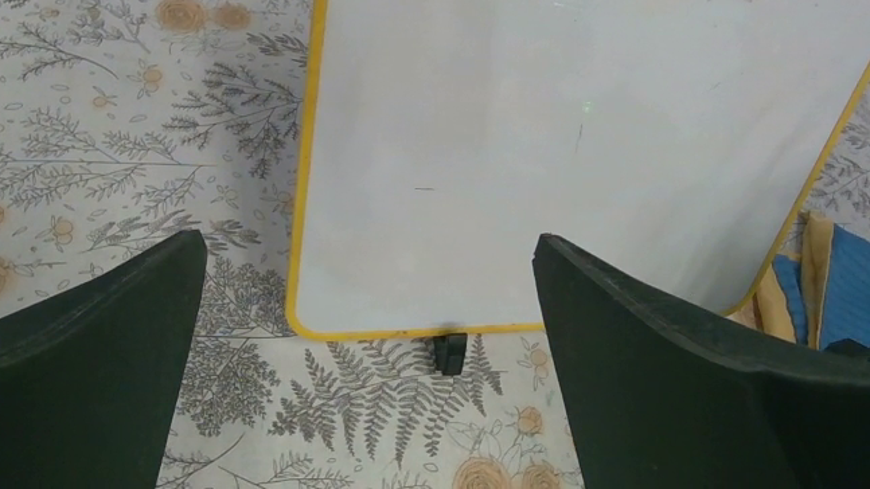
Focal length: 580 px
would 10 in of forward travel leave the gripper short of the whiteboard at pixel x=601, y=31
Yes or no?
No.
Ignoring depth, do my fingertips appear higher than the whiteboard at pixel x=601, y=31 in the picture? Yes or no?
No.
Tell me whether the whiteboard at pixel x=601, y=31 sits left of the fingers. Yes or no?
No.
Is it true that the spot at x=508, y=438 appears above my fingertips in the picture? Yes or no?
No.
